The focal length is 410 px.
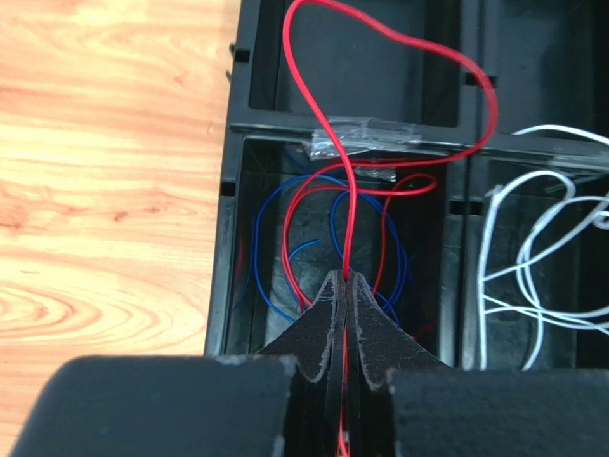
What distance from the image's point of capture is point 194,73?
28.8 centimetres

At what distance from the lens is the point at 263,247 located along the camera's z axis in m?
0.272

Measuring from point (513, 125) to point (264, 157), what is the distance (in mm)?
174

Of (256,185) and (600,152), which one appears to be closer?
(600,152)

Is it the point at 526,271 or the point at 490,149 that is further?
the point at 526,271

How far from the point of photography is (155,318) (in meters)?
0.277

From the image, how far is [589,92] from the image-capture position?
0.886ft

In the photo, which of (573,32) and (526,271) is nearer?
(526,271)

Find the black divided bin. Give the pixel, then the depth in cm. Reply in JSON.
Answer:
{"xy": [222, 238], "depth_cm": 19.9}

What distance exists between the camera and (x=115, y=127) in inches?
11.32

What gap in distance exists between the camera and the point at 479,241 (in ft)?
0.631

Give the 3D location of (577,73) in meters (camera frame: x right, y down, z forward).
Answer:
(0.196, -0.112, 0.275)

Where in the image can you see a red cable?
(391,35)

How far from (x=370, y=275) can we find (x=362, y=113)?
0.110m

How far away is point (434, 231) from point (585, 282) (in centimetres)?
12.9

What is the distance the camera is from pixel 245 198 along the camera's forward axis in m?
0.217

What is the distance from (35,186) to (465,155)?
10.63 inches

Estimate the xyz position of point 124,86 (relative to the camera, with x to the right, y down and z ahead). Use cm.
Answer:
(-12.0, -9.5, 29.0)

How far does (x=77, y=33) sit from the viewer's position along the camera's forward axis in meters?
0.294
